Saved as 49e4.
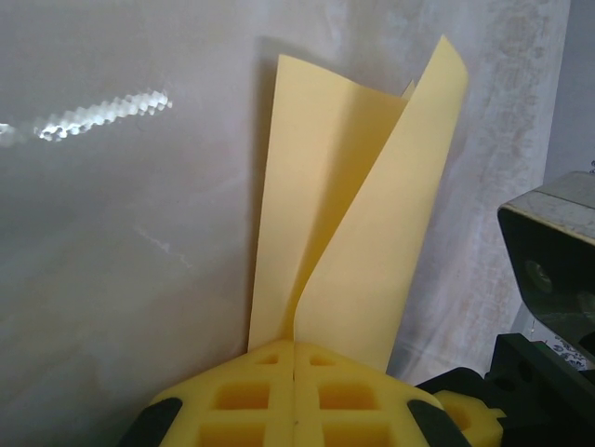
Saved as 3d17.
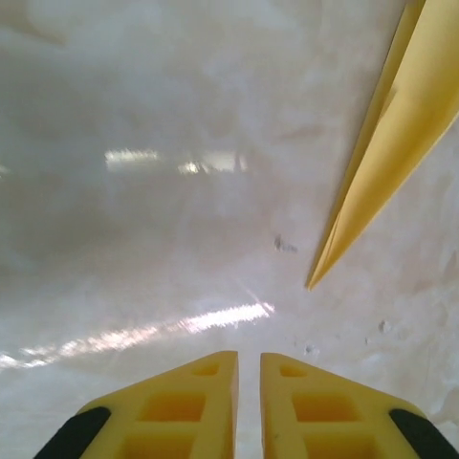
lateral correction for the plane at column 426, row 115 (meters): 0.08 to the right
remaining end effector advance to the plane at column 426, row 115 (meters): 0.12
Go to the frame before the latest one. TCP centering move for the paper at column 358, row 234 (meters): 0.02 to the right, 0.03 up
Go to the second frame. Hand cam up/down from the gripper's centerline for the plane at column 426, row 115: up
